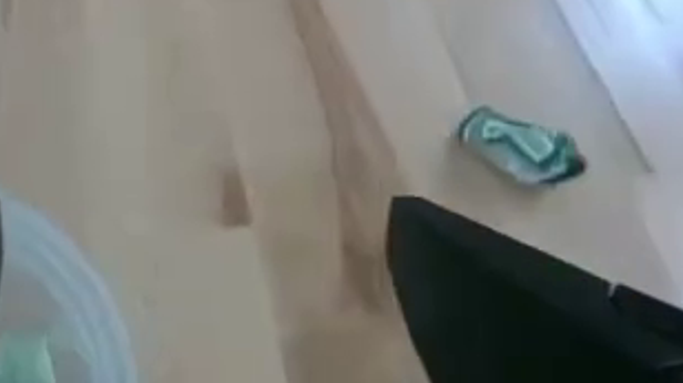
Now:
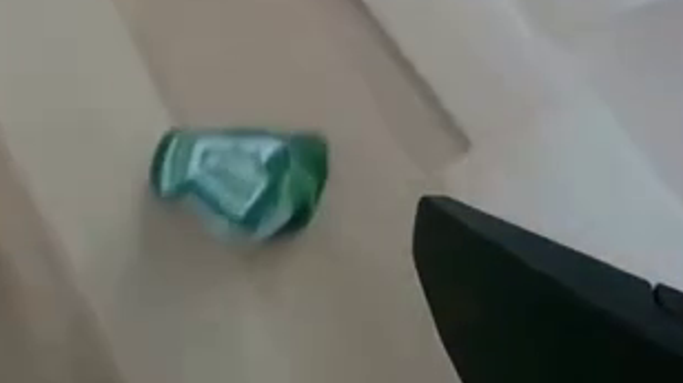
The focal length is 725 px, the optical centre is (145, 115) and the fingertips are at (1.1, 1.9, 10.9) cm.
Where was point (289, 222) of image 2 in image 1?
[564, 173]
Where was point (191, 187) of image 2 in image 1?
[500, 138]
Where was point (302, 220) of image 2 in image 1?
[568, 174]
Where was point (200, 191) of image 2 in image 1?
[511, 141]
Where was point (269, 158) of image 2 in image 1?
[556, 136]
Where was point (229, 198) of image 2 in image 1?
[529, 149]
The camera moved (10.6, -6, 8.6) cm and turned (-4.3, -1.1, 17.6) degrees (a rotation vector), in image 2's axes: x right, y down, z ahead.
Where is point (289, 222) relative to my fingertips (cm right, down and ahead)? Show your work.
In image 1: (564, 173)
Lens distortion: small
With the camera's turn undone = (564, 173) rotated by (4.3, 1.1, -17.6) degrees = (574, -14)
Disparity in x = 574 − 289 = 285 px
Pixels from centre = 574 − 145 = 429 px
Depth = (focal length × move right − pixels from centre × move ahead) ÷ disparity = (725 × 10.6 − 429 × 8.6) ÷ 285 = (7685 − 3689.4) ÷ 285 = 3995.6 ÷ 285 = 14.0 cm
Right of the camera = (x − centre x) × depth ÷ focal length = (289 − 145) × 14.0 ÷ 725 = 2.8 cm
Down from the camera = (y − centre y) × depth ÷ focal length = (222 − 115) × 14.0 ÷ 725 = 2.1 cm
Offset = (right, down, depth) − fingertips = (2.8, 2.1, 14.0) − (1.1, 1.9, 10.9) = (1.7, 0.2, 3.1) cm
Between the fingers? no
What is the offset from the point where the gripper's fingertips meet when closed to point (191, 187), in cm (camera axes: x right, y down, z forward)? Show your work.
In image 1: (500, 138)
Lens distortion: small
With the camera's turn undone = (500, 138) rotated by (4.3, 1.1, -17.6) degrees = (501, -28)
Disparity in x = 501 − 191 = 310 px
Pixels from centre = 501 − 145 = 356 px
Depth = (focal length × move right − pixels from centre × move ahead) ÷ disparity = (725 × 10.6 − 356 × 8.6) ÷ 310 = (7685 − 3061.6) ÷ 310 = 4623.4 ÷ 310 = 14.9 cm
Right of the camera = (x − centre x) × depth ÷ focal length = (191 − 145) × 14.9 ÷ 725 = 0.9 cm
Down from the camera = (y − centre y) × depth ÷ focal length = (187 − 115) × 14.9 ÷ 725 = 1.5 cm
Offset = (right, down, depth) − fingertips = (0.9, 1.5, 14.9) − (1.1, 1.9, 10.9) = (-0.2, -0.4, 4.0) cm
Between the fingers? no
